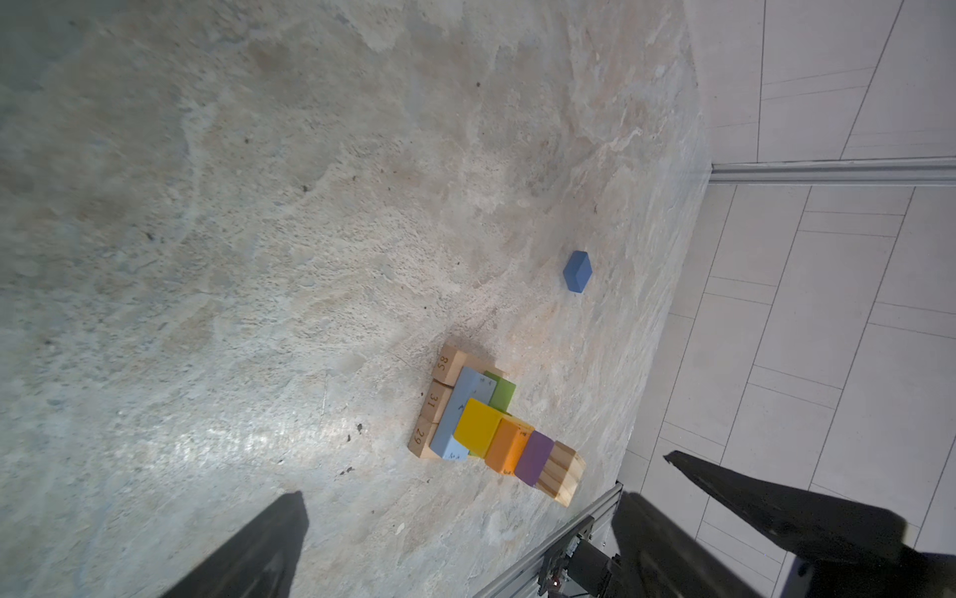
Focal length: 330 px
fingertips → the dark-blue cube at [578, 272] (centimeters)	29.7
